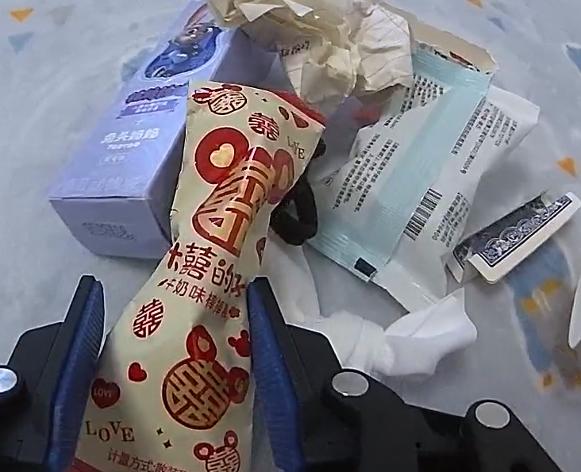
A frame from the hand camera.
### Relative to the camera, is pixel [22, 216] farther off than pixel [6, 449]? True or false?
true

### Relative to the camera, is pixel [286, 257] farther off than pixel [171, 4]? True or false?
false

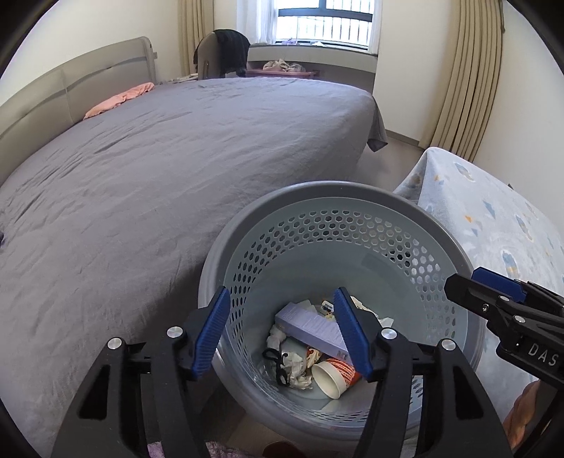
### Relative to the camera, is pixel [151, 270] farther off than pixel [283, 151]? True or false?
false

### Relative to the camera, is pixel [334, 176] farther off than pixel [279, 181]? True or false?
true

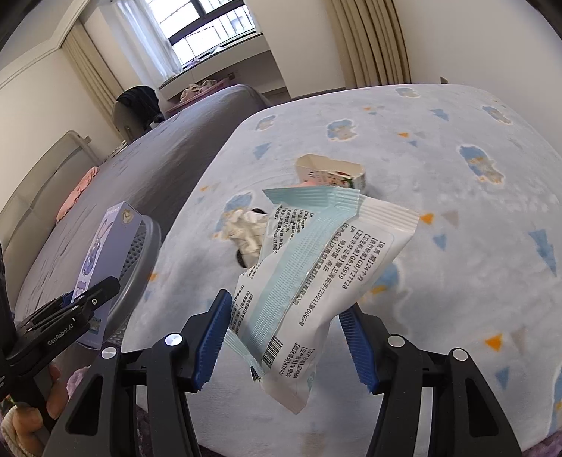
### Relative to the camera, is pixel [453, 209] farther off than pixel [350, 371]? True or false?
true

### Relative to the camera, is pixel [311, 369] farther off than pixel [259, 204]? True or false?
false

